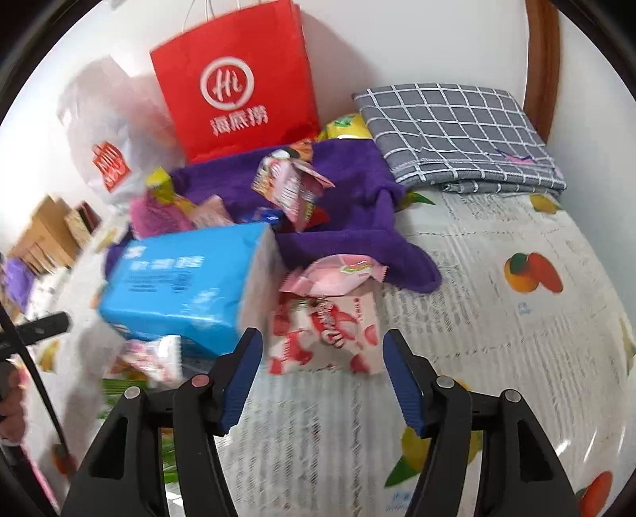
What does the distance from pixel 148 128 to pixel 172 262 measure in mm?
333

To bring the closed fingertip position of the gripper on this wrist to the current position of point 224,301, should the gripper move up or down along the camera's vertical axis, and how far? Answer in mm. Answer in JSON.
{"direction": "up", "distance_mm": 19}

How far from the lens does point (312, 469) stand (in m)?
0.11

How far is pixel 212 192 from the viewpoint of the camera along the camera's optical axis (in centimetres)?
33.1

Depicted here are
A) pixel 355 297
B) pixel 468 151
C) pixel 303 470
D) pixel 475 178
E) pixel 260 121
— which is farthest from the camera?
pixel 260 121

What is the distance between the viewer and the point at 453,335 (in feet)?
0.50

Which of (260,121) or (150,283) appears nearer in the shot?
(150,283)

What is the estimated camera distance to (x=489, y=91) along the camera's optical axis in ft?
0.94

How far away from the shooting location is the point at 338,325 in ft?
0.51

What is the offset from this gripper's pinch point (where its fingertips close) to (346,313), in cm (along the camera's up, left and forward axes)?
(0.7, -1.5, 3.8)

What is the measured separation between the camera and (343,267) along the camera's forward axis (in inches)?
6.42

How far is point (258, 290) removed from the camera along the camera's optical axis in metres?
0.15

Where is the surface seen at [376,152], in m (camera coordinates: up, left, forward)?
(0.145, -0.065, 0.273)

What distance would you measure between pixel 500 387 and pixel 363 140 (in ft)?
1.06

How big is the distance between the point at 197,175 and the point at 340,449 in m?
0.42

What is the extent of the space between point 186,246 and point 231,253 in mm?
46

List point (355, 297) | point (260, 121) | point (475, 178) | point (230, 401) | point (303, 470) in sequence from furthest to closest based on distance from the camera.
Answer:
point (260, 121)
point (475, 178)
point (355, 297)
point (303, 470)
point (230, 401)

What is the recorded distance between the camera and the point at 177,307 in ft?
0.42

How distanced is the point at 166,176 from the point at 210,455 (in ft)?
0.76

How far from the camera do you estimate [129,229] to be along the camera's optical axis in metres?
0.25

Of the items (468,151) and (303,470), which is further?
(468,151)

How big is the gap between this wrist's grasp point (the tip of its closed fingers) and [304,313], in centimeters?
3.2

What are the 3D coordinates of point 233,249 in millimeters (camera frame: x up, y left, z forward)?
(14, 59, 153)

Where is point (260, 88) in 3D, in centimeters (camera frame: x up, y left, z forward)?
(25.3, 8.7, 26.5)

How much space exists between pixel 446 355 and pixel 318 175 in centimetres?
16.8

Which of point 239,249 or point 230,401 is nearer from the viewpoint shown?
point 230,401

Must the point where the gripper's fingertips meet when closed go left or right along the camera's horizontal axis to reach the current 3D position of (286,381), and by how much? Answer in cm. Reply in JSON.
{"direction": "left", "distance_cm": 2.5}
